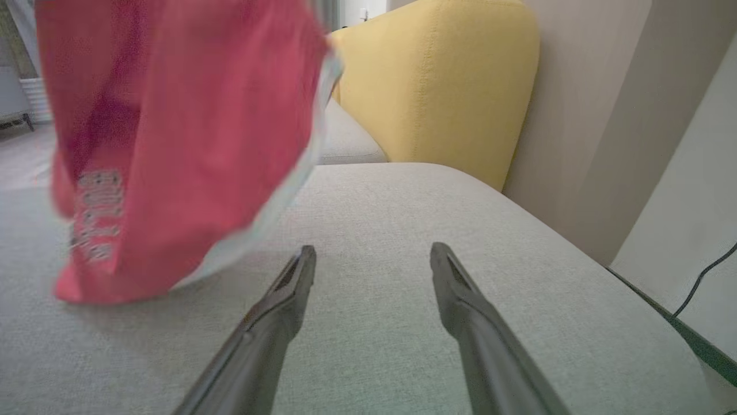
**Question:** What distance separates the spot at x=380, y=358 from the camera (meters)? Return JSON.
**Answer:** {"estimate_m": 0.190}

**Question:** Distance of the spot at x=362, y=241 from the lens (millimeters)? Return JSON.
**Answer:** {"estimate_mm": 295}

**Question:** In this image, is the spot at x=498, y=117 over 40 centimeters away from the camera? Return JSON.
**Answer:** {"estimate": true}

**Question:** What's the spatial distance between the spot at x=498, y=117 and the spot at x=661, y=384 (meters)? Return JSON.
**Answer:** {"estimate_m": 0.616}

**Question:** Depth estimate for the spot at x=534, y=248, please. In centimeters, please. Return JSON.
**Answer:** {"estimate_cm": 31.6}

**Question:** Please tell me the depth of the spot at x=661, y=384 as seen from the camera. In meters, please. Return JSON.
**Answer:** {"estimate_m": 0.190}

